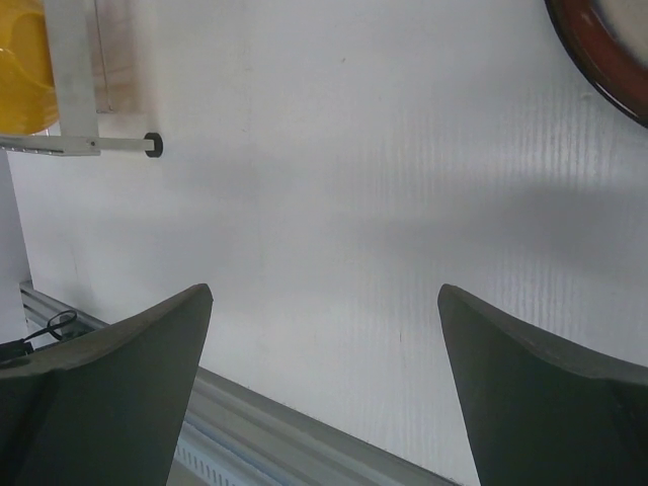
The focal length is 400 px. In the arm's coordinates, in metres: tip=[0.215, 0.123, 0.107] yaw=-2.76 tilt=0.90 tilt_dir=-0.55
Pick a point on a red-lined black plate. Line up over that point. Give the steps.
Red-lined black plate: at (588, 25)
Where the gripper would land: (426, 250)
Gap right in the picture ≈ 0.069 m
Gap up in the picture ≈ 0.102 m
Picture right, in the arm's axes = (cos(yaw), sin(yaw)) = (cos(-2.76), sin(-2.76)) = (-0.928, -0.372)
Picture up, in the arm's axes = (-sin(yaw), cos(yaw)) = (0.372, -0.928)
Move = gap right × picture right + gap up × picture up = 0.069 × (-0.928, -0.372) + 0.102 × (0.372, -0.928) = (-0.026, -0.120) m
Target = tip + move = (0.215, 0.123) + (-0.026, -0.120) = (0.189, 0.003) m
Length of the move = √((-0.026)² + (-0.120)²) = 0.123 m
Lined up already (within 0.02 m)? 0.123 ≥ 0.02, so no
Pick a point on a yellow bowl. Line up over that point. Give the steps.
Yellow bowl: at (27, 96)
Where the gripper would land: (426, 250)
Gap right in the picture ≈ -0.293 m
Gap up in the picture ≈ 0.103 m
Picture right, in the arm's axes = (cos(yaw), sin(yaw)) = (cos(-2.76), sin(-2.76)) = (-0.928, -0.372)
Picture up, in the arm's axes = (-sin(yaw), cos(yaw)) = (0.372, -0.928)
Move = gap right × picture right + gap up × picture up = -0.293 × (-0.928, -0.372) + 0.103 × (0.372, -0.928) = (0.310, 0.013) m
Target = tip + move = (0.215, 0.123) + (0.310, 0.013) = (0.525, 0.136) m
Length of the move = √(0.310² + 0.013²) = 0.310 m
Lined up already (within 0.02 m)? 0.310 ≥ 0.02, so no
